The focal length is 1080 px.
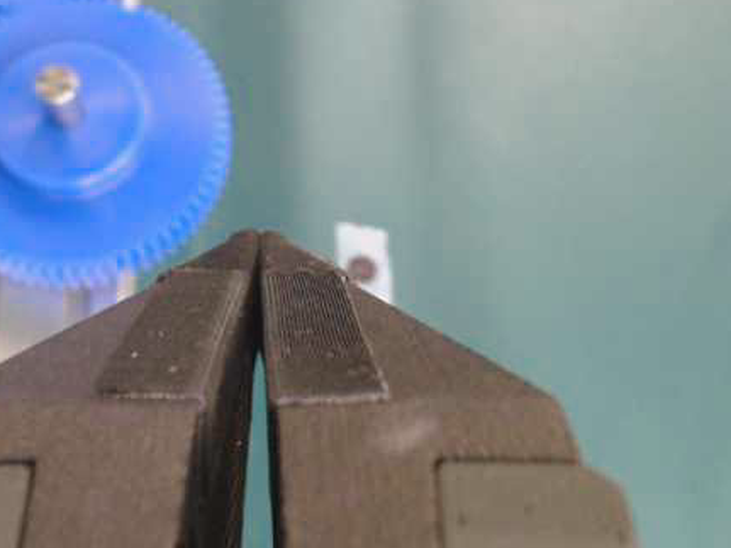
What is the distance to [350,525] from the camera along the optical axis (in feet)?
0.295

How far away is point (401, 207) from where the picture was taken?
420 millimetres

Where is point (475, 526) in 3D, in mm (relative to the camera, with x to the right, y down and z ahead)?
(9, 20, 88)

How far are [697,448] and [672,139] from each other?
0.125 meters

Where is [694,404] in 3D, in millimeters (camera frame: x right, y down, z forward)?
(115, 46, 390)

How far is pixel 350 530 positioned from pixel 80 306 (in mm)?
298

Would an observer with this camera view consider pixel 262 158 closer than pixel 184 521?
No

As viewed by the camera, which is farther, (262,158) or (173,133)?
(262,158)

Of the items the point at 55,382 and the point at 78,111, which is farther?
the point at 78,111

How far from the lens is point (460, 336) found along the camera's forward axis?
397 millimetres

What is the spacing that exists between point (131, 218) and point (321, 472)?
236 mm

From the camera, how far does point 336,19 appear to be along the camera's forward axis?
450mm

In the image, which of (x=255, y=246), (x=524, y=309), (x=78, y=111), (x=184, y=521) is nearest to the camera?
(x=184, y=521)

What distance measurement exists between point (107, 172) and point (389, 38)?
0.177 m

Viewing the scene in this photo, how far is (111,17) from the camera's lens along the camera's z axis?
33.9cm

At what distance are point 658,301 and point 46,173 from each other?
22.8cm

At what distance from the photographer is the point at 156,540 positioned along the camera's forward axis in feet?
0.284

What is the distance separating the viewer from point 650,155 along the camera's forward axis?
43.3cm

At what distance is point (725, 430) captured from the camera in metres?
0.387

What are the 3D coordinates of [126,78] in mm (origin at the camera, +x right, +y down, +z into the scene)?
(-72, -59, 319)

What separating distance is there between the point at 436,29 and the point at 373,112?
4.9cm

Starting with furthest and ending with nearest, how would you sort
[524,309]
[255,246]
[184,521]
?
[524,309] > [255,246] > [184,521]

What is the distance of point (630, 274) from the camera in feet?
1.352
